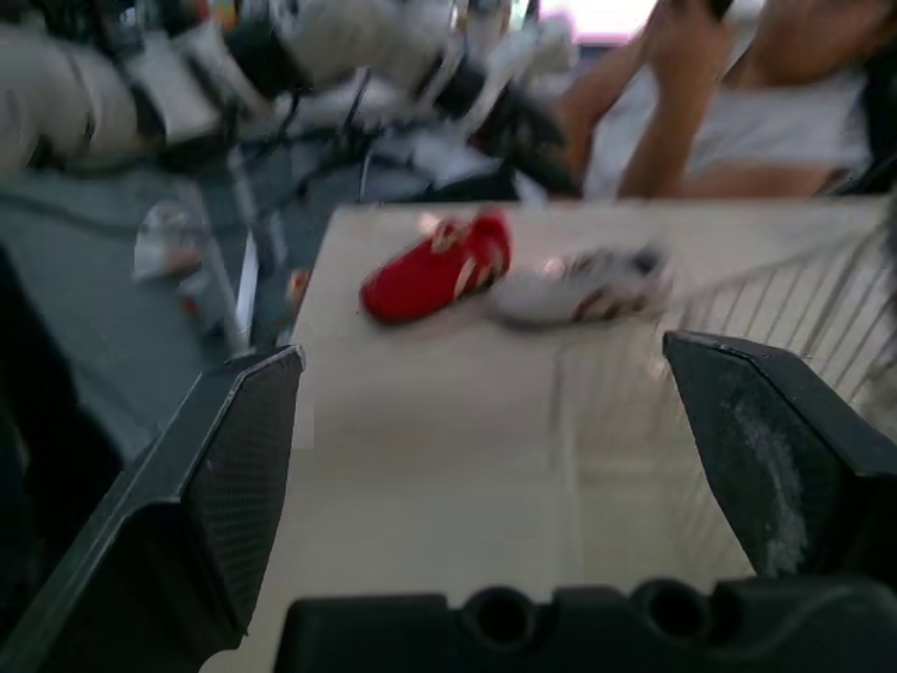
i need the depth for the red shoe @ (453, 265)
In mm, please. Answer in a sentence. The depth is 507 mm.
What's the camera depth reading for the small white shoe @ (603, 283)? In mm, please. Answer in a sentence. The depth is 463 mm.
How long is the red shoe @ (453, 265) at its longest point? In mm, please. Answer in a sentence. It comes to about 157 mm.
how long is the small white shoe @ (603, 283) actually, not in the image
In mm, please. Answer in a sentence. It's 155 mm long.
